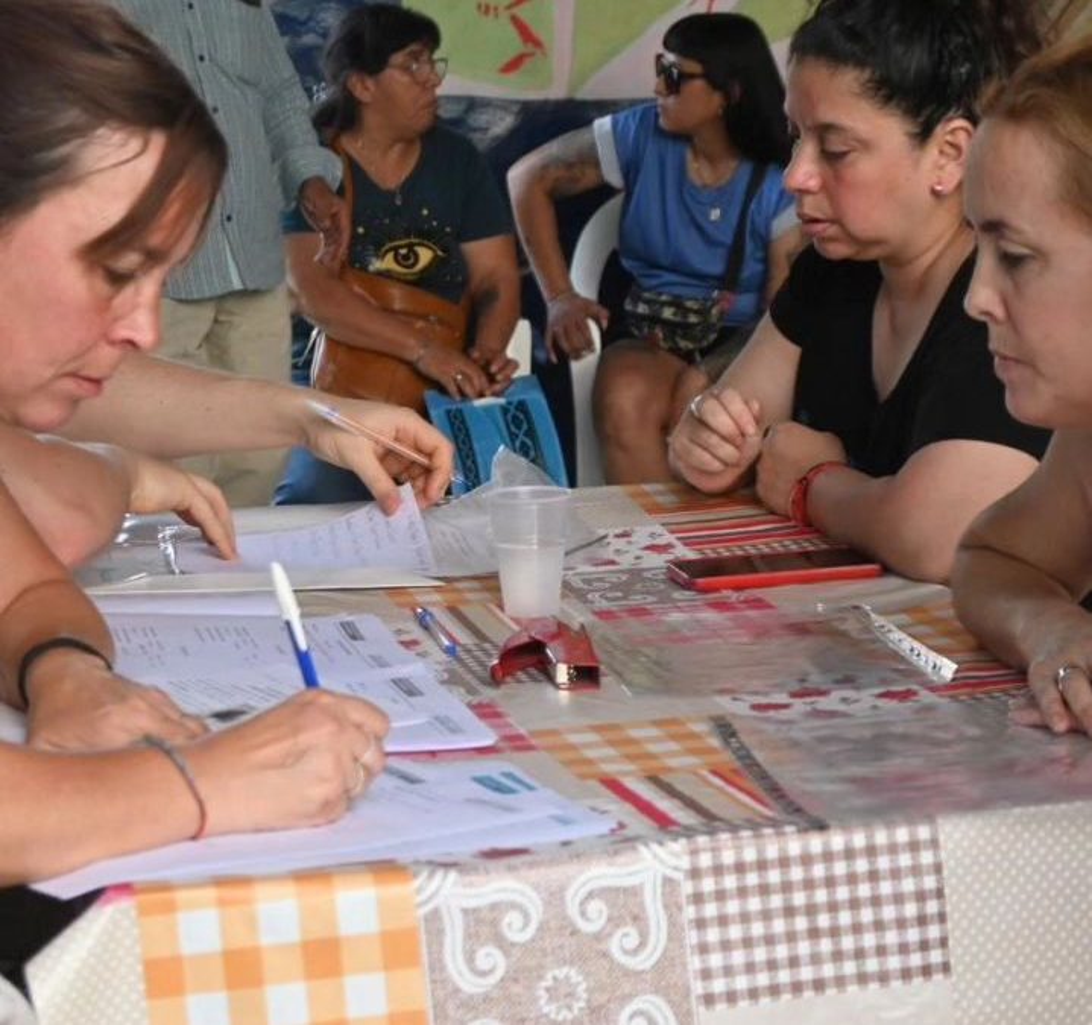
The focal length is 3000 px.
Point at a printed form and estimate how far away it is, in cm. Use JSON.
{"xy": [372, 828], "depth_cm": 149.7}
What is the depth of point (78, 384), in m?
1.69
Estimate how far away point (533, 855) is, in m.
1.48
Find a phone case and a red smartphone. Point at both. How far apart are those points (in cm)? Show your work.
Phone case: at (772, 576), depth: about 196.6 cm
Red smartphone: at (772, 568), depth: about 198.2 cm
Gap across the image: about 0.5 cm
Depth gap = 198.2 - 196.6 = 1.6 cm
Total distance = sqrt(gap across the image^2 + depth gap^2) = sqrt(0.5^2 + 1.6^2) = 1.7 cm
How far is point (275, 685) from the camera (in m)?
1.70
